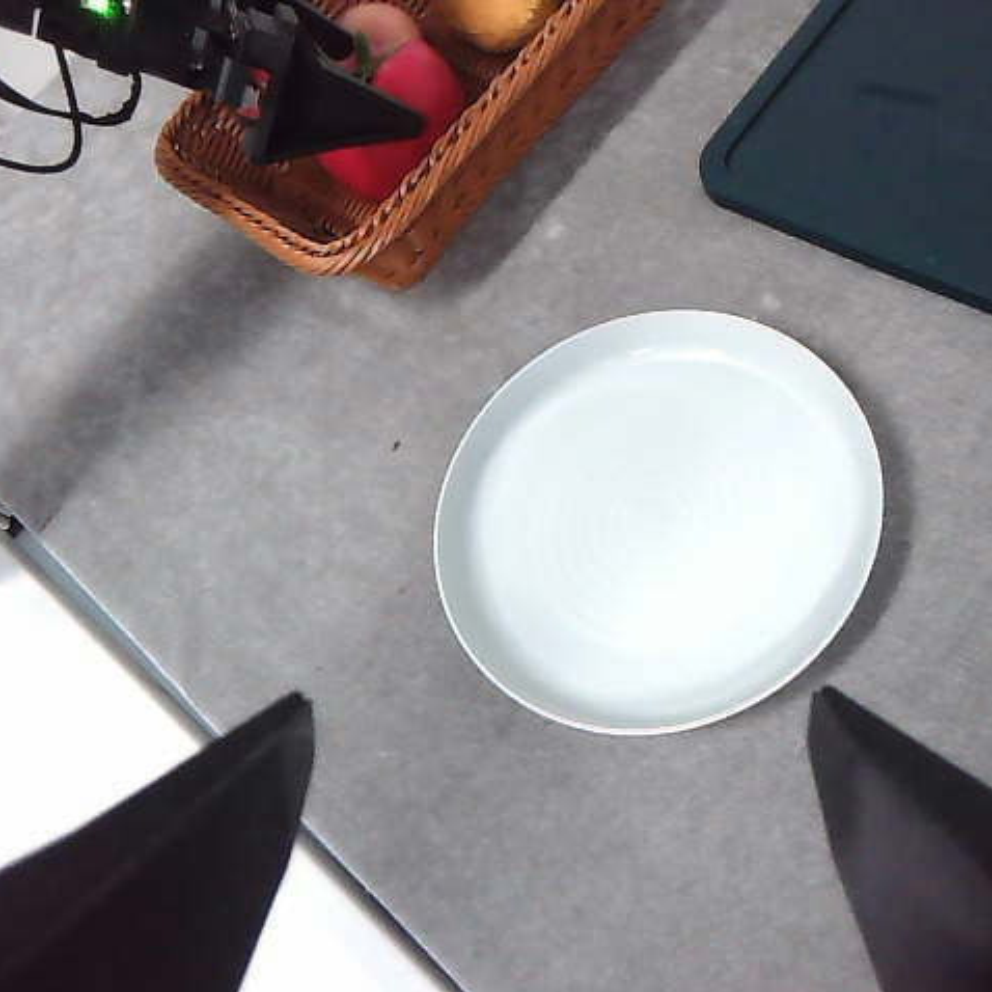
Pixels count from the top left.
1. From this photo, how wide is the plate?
18.4 cm
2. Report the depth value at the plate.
38.8 cm
